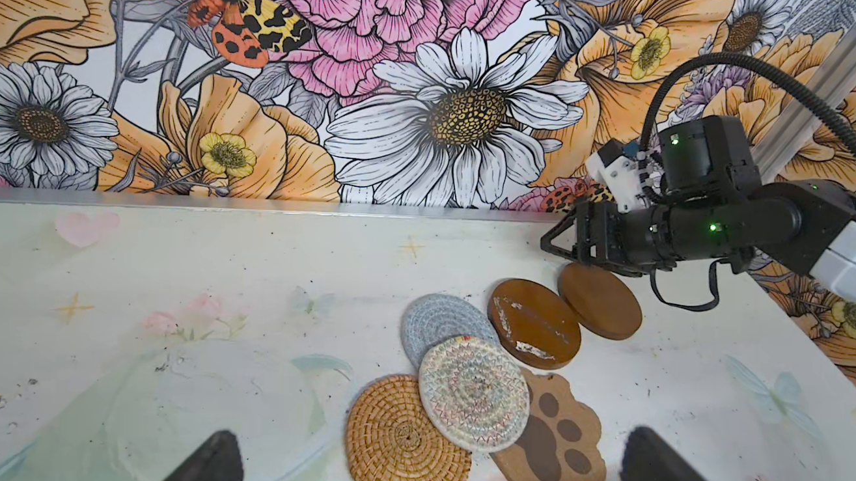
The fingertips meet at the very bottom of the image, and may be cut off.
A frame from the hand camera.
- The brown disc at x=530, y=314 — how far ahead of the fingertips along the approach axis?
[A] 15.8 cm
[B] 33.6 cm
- B
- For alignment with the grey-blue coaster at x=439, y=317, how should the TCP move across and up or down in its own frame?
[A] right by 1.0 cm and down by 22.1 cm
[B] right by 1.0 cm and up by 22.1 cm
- A
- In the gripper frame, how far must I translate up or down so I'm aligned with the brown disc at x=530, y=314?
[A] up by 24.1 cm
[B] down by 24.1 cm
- B
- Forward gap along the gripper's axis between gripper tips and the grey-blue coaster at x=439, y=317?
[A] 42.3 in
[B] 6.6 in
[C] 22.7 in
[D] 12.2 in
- D
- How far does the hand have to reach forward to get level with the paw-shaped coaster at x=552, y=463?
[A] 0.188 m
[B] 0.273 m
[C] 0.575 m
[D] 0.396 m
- A
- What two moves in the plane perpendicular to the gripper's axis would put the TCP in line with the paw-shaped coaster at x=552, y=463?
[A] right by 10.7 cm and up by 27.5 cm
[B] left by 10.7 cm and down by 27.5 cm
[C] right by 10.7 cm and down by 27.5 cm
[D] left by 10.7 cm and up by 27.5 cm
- C
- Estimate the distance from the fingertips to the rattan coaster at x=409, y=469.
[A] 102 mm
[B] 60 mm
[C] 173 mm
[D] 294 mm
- D
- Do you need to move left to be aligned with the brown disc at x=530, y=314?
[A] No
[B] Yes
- A
